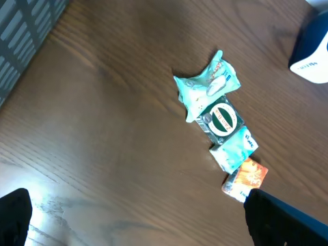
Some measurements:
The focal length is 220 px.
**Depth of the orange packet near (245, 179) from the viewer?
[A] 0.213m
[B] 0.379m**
[B]

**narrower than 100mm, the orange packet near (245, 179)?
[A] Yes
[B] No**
[A]

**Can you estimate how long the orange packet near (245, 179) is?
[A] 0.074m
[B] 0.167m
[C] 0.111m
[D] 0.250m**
[A]

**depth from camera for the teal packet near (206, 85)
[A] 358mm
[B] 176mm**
[A]

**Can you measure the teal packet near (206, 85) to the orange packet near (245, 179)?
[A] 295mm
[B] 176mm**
[B]

